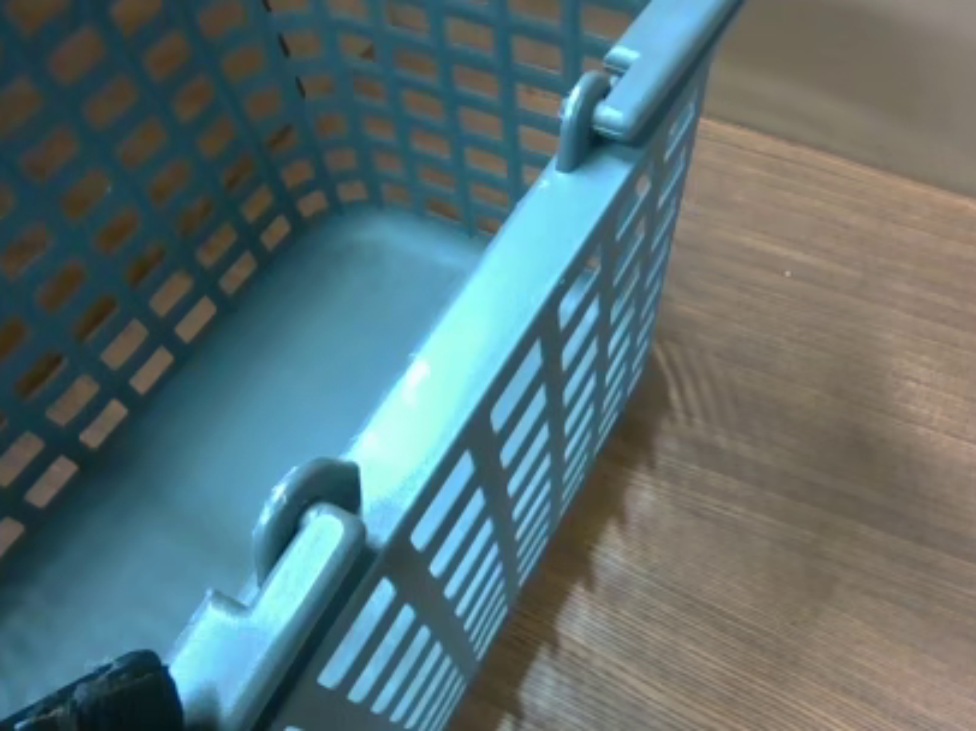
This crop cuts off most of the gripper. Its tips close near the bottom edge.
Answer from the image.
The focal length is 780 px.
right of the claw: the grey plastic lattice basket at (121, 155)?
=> Nope
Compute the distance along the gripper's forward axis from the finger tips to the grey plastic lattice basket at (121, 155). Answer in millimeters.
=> 299 mm
